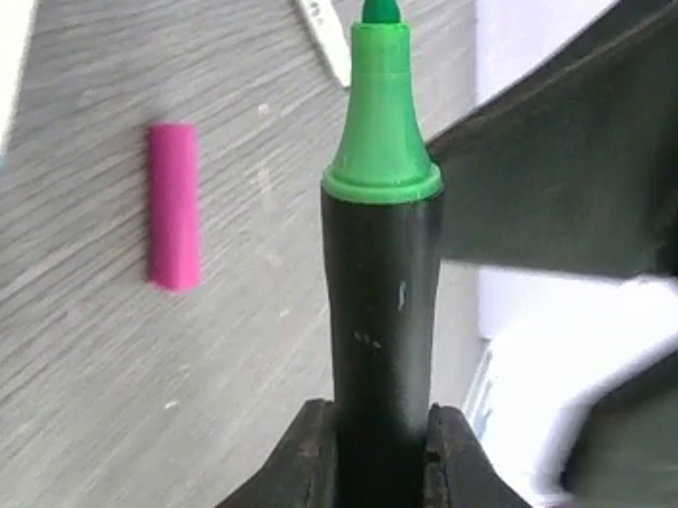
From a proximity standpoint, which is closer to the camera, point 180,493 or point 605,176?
point 605,176

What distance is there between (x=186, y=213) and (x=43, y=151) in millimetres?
45

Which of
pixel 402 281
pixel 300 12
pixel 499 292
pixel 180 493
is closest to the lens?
pixel 402 281

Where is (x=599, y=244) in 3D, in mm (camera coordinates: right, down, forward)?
(53, -2, 166)

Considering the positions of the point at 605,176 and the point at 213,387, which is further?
the point at 213,387

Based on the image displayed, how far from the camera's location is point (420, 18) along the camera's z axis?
1.523 feet

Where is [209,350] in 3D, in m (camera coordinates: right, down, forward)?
(-0.038, 0.029, 0.252)

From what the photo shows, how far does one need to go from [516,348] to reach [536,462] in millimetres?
129

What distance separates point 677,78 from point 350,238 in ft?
0.266

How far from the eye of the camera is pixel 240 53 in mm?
263

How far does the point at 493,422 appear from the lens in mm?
784

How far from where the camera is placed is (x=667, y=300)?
0.680 m

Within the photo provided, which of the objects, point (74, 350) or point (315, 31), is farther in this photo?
point (315, 31)

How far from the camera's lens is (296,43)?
304mm

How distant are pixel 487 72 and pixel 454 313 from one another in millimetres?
187

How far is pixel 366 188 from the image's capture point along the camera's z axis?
107mm

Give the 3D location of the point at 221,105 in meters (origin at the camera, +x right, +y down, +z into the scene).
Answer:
(-0.034, -0.043, 0.254)

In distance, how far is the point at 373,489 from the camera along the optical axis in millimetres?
119

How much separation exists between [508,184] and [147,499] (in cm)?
13.4

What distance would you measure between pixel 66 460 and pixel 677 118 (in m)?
0.149

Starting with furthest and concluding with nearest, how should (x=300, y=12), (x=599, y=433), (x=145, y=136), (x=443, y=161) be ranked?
(x=300, y=12)
(x=145, y=136)
(x=443, y=161)
(x=599, y=433)

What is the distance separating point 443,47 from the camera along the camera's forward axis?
52.2 cm

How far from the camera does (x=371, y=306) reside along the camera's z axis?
11.1 centimetres
